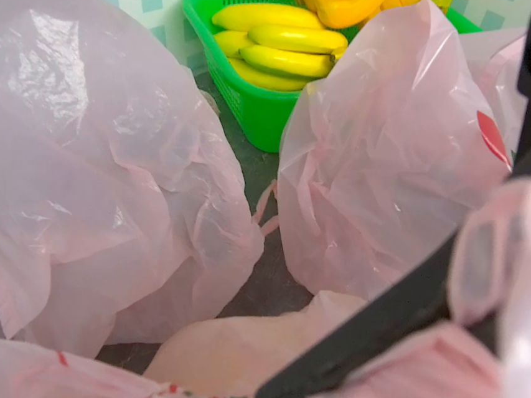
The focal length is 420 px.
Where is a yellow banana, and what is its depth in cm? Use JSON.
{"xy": [236, 17], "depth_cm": 55.9}
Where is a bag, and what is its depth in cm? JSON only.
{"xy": [4, 76], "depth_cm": 21.4}
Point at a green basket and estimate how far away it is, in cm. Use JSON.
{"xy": [261, 108], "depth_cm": 44.9}
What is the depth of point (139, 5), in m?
0.546
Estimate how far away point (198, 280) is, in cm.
30.7
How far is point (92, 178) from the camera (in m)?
0.226
